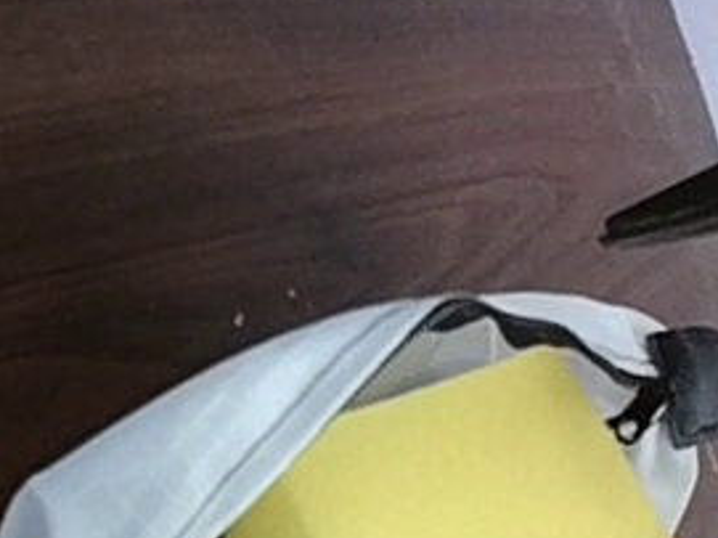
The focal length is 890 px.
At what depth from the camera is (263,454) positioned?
0.424ft

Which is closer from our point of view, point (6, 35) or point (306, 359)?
point (306, 359)

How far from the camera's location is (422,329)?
0.149 meters

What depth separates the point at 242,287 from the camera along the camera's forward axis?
0.246m

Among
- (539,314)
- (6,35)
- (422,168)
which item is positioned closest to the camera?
(539,314)

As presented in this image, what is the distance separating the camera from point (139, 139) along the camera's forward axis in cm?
23.1

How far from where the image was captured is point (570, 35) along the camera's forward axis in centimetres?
44.1

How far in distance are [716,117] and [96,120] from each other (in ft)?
1.642

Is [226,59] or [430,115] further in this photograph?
[430,115]

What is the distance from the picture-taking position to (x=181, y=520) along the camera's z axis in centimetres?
12.2

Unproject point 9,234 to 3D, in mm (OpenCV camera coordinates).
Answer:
(-81, -9, 197)

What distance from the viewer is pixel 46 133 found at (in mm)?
211

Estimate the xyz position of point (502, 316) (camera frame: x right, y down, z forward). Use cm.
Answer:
(2.8, 0.9, 17.4)

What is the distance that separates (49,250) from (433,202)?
153mm

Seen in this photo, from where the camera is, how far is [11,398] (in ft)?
0.621

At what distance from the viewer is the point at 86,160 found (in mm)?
218

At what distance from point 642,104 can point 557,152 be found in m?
0.123

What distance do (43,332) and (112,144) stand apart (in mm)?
55

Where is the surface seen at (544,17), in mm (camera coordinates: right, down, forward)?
(93, -123, 423)

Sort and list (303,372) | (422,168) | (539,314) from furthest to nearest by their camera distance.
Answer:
(422,168), (539,314), (303,372)

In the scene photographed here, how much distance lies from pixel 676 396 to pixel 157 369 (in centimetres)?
13.4

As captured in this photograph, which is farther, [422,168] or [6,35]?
[422,168]

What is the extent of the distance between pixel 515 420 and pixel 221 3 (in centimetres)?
15.8
